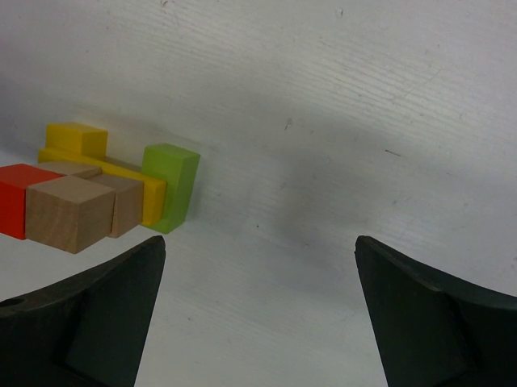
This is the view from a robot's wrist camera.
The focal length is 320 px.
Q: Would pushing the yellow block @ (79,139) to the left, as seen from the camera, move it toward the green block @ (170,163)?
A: No.
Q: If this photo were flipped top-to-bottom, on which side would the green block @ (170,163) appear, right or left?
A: Left.
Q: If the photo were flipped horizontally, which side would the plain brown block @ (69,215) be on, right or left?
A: Right.
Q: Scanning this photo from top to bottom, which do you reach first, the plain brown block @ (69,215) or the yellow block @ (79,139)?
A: The yellow block.
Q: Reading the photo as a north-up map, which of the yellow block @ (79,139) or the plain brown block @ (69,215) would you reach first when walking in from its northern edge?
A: The yellow block.
